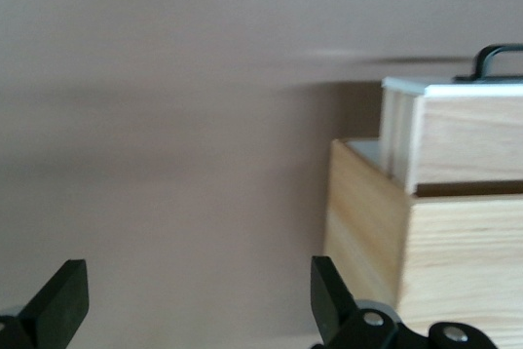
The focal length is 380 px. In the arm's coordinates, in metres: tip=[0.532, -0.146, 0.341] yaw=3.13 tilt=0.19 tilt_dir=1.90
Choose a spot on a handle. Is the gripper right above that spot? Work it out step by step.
Handle: pixel (480, 74)
Spot straight below the gripper: (200, 100)
Gap right in the image: about 0.279 m
Gap up in the image: about 0.047 m
Image right, in the arm's axes = (cos(yaw), sin(yaw)) = (cos(3.13), sin(3.13)) = (-1.000, 0.012)
Image up, in the arm's axes = (-sin(yaw), cos(yaw)) = (-0.012, -1.000)
Move = gap right * image right + gap up * image up = 0.279 * (-1.000, 0.012) + 0.047 * (-0.012, -1.000) = (-0.280, -0.044) m
Goal = tip + move = (0.532, -0.146) + (-0.280, -0.044) = (0.252, -0.190) m
Distance to move = sqrt((-0.280)^2 + (-0.044)^2) = 0.283 m
Lined up (within 0.02 m)? 0.283 >= 0.02, so no
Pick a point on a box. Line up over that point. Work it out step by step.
Box: pixel (448, 132)
Spot straight below the gripper: (200, 100)
Gap right in the image: about 0.237 m
Gap up in the image: about -0.003 m
Image right, in the arm's axes = (cos(yaw), sin(yaw)) = (cos(3.13), sin(3.13)) = (-1.000, 0.012)
Image up, in the arm's axes = (-sin(yaw), cos(yaw)) = (-0.012, -1.000)
Move = gap right * image right + gap up * image up = 0.237 * (-1.000, 0.012) + (-0.003) * (-0.012, -1.000) = (-0.237, 0.006) m
Goal = tip + move = (0.532, -0.146) + (-0.237, 0.006) = (0.295, -0.140) m
Distance to move = sqrt((-0.237)^2 + 0.006^2) = 0.237 m
Lined up before the move (within 0.02 m)? 0.237 >= 0.02, so no
